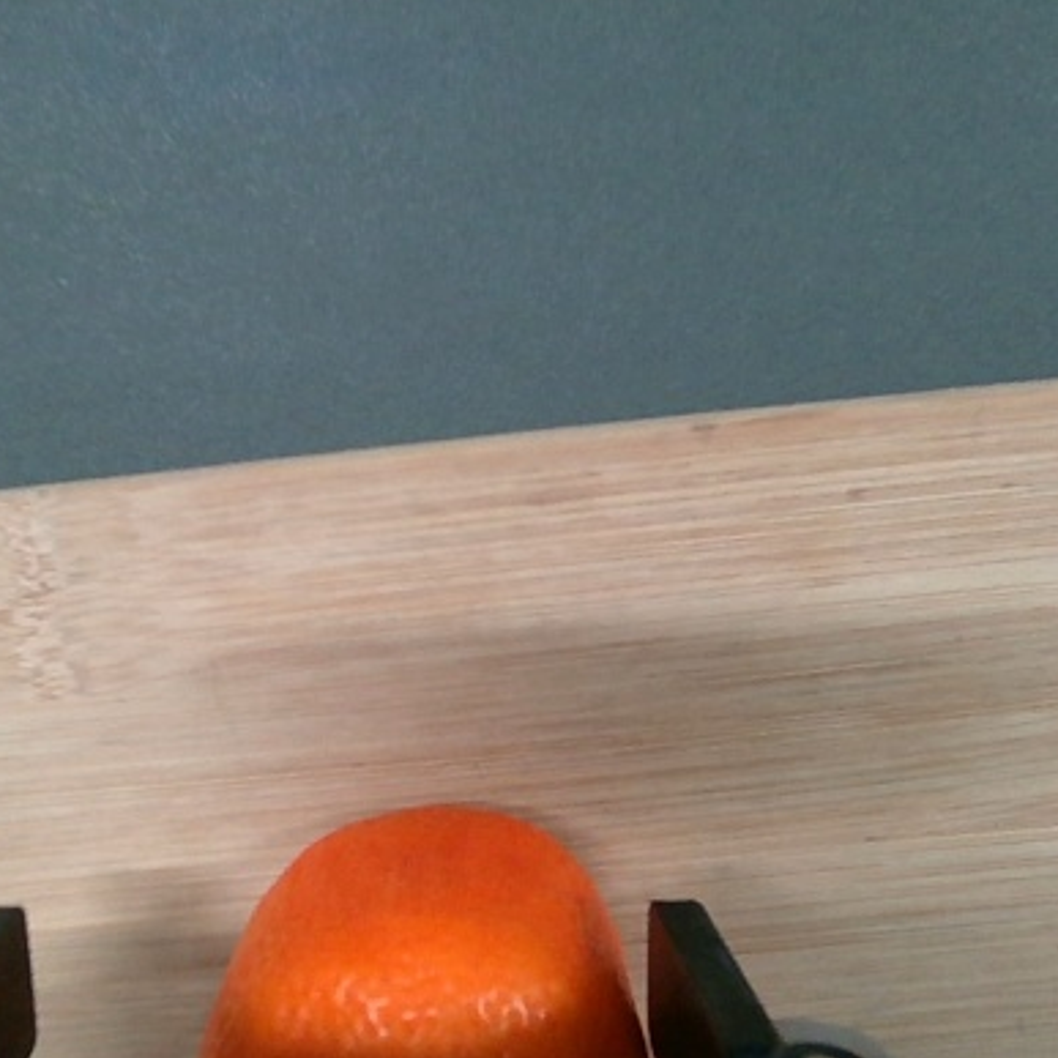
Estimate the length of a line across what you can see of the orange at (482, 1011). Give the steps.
True span ≈ 5.6 cm
Endpoints: (214, 1011), (635, 1011)
Span in pixels = 635 - 214 = 421 px
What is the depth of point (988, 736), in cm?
17.5
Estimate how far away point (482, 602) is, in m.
0.174
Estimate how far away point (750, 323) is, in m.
0.181
